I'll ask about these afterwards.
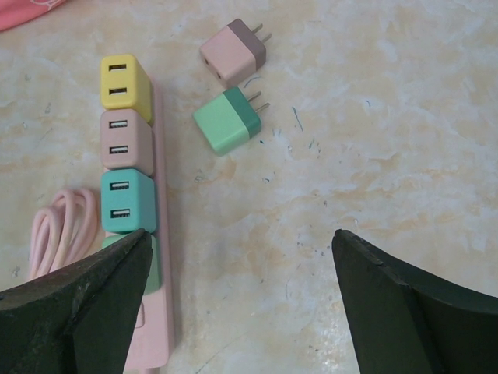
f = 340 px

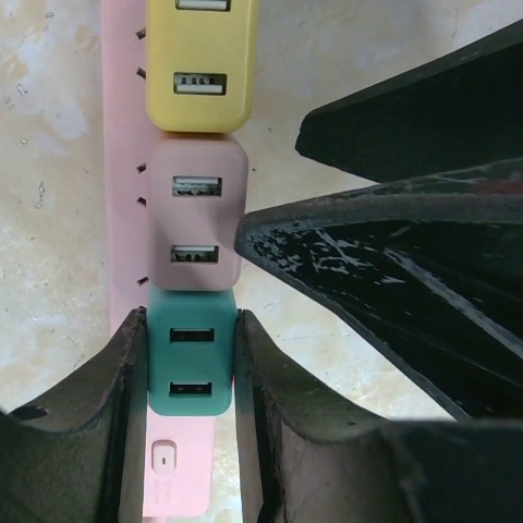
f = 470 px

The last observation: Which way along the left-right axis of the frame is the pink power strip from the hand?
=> Left.
